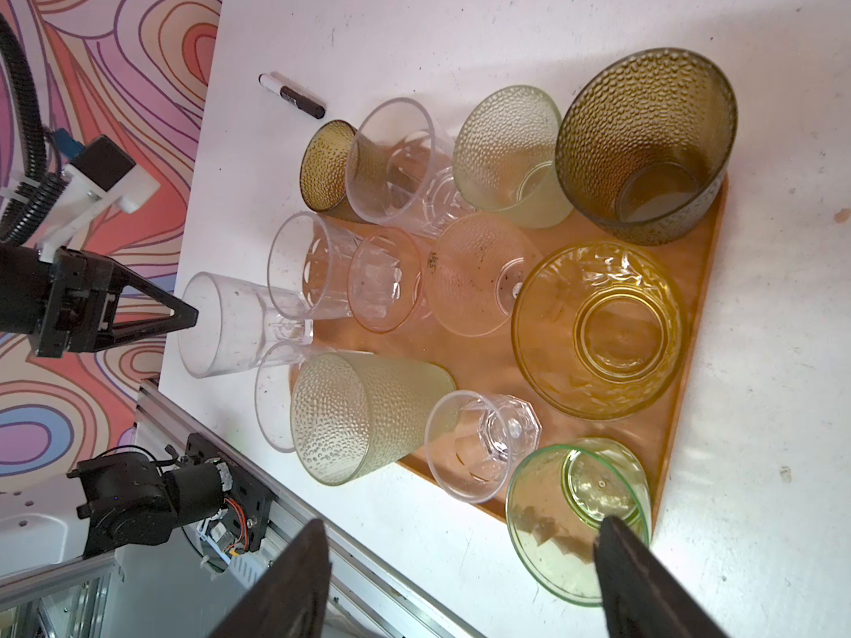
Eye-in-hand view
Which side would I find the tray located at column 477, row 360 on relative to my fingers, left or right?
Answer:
right
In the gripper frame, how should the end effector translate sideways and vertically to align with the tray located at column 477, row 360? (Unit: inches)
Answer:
right 0.8 inches and down 3.7 inches
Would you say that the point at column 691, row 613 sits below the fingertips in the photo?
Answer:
yes
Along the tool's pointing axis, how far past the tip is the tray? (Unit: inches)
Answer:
8.5 inches
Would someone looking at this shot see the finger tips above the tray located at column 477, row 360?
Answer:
no
